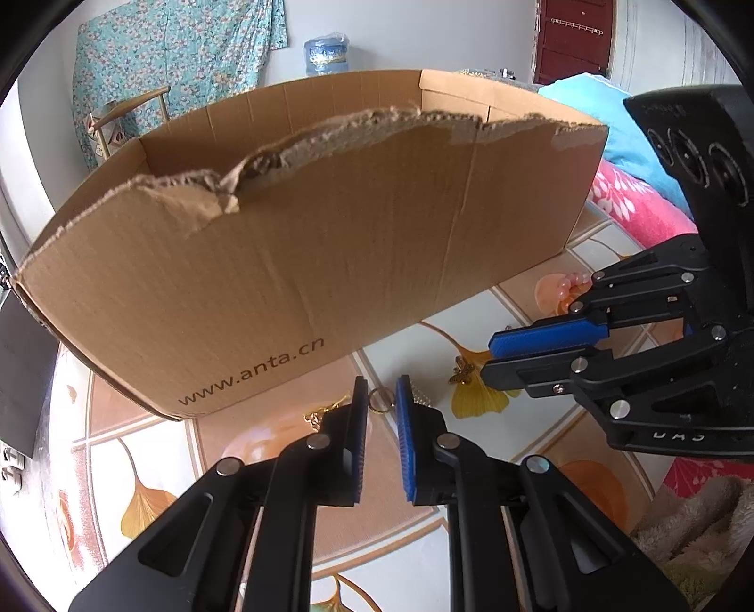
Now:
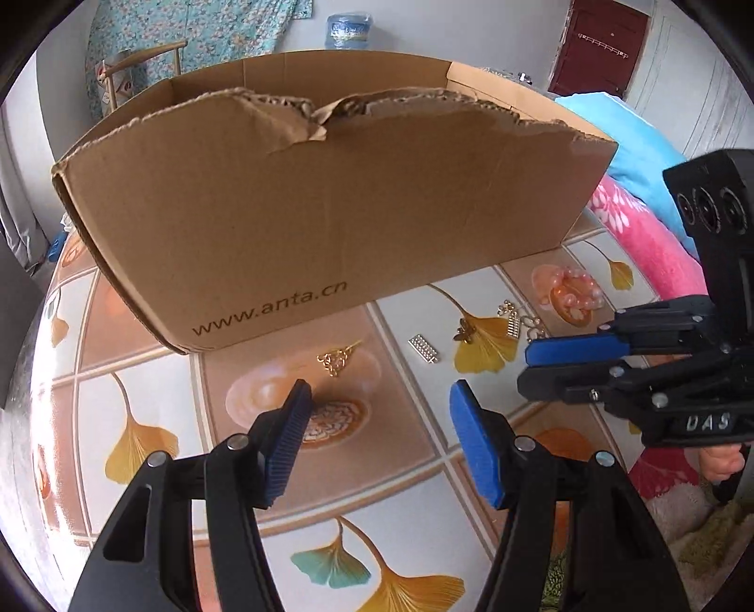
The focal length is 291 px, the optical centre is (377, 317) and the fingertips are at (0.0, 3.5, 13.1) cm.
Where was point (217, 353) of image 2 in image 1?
[209, 417]
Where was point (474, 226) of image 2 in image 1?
[458, 253]
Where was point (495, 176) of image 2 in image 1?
[469, 195]
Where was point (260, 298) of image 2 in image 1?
[233, 365]
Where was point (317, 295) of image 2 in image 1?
[294, 355]
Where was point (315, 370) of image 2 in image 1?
[303, 431]
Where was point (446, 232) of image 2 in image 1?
[425, 266]
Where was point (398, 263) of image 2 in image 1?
[376, 309]
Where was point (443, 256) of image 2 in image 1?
[429, 289]
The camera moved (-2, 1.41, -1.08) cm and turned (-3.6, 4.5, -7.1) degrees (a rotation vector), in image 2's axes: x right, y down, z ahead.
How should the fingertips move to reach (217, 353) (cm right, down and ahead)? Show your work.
In image 1: (209, 417)
Lens distortion: too large to triangulate
Depth by eye ≈ 13.1 cm
Right of the camera ≈ -8.1 cm
Down from the camera ≈ 1.8 cm
From the fingertips = (right, down, depth) − fingertips = (-8.1, 1.8, 13.1) − (0.0, 3.5, 13.1) = (-8.1, -1.7, 0.0) cm
Would the fingertips close on that exact spot? no
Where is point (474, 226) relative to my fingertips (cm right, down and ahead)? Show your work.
In image 1: (458, 253)
Lens distortion: too large to triangulate
Depth by eye ≈ 14.1 cm
Right of the camera ≈ 5.1 cm
Down from the camera ≈ -4.8 cm
From the fingertips = (right, down, depth) − fingertips = (5.1, -4.8, 14.1) − (0.0, 3.5, 13.1) = (5.1, -8.3, 1.0) cm
Would the fingertips close on that exact spot? no
